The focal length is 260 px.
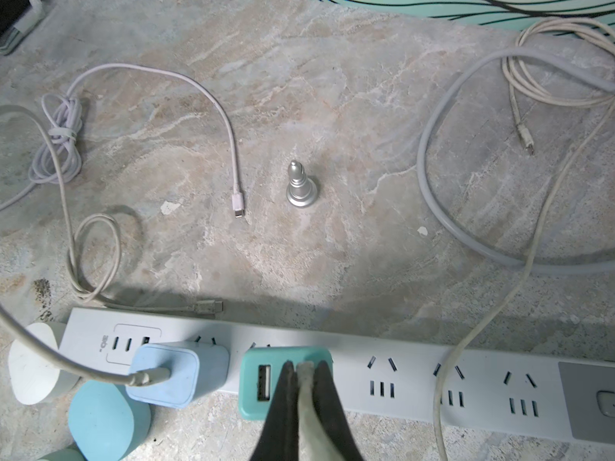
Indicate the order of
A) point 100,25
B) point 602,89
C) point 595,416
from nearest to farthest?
point 595,416 < point 602,89 < point 100,25

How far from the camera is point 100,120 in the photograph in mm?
305

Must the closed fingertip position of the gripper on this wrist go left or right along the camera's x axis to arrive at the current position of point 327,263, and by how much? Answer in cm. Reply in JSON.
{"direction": "right", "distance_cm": 2.0}

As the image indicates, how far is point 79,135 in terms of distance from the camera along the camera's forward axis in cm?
30.0

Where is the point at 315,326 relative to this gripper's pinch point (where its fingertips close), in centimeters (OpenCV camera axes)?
(0.9, 2.5, 12.2)

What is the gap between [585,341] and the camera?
205mm

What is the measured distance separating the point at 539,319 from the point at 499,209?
9.0 cm

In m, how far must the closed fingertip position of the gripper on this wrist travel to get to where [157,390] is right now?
0.099

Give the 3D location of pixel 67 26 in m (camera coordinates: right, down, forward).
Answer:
(-0.350, -0.277, 0.364)

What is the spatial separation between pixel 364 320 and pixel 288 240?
93mm

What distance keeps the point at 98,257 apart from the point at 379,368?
27.3 cm

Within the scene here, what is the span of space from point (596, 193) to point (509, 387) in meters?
0.195

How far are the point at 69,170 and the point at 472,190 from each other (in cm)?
42.0

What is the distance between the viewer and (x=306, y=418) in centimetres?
6.9

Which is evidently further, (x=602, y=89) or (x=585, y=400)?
(x=602, y=89)

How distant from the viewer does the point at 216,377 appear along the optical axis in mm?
166

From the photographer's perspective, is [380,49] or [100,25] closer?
[380,49]

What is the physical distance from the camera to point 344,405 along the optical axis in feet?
0.568

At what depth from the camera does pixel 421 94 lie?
0.286 m

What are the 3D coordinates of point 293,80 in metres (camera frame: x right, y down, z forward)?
(-0.016, -0.165, 0.303)

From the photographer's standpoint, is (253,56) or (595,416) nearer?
(595,416)

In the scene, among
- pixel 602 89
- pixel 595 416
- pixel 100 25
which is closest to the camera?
pixel 595 416

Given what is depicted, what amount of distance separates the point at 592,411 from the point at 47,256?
0.457 metres

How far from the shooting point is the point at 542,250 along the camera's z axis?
22.8cm

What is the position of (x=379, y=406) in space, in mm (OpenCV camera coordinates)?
(47, 107, 172)

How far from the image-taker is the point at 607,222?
23.2cm

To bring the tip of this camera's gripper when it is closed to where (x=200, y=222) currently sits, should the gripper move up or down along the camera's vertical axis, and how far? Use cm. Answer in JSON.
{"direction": "up", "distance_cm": 5.7}
